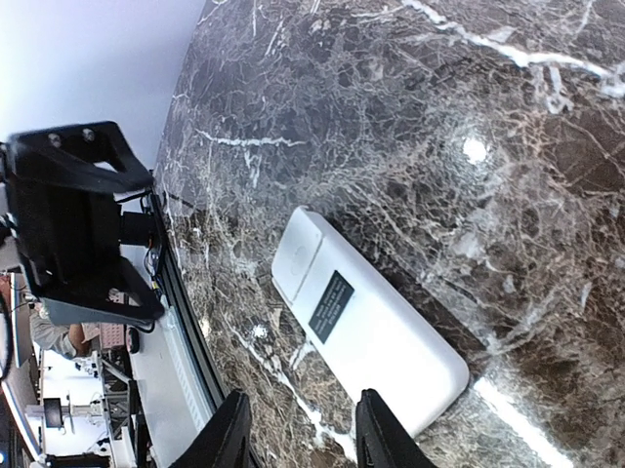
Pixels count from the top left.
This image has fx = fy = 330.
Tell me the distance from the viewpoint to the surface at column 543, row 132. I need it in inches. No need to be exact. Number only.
4

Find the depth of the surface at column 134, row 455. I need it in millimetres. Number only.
743

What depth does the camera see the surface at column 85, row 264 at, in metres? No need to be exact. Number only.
0.18

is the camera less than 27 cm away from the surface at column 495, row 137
yes

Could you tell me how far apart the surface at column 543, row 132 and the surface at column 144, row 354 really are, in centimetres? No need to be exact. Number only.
77

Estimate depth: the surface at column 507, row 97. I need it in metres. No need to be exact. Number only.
0.11

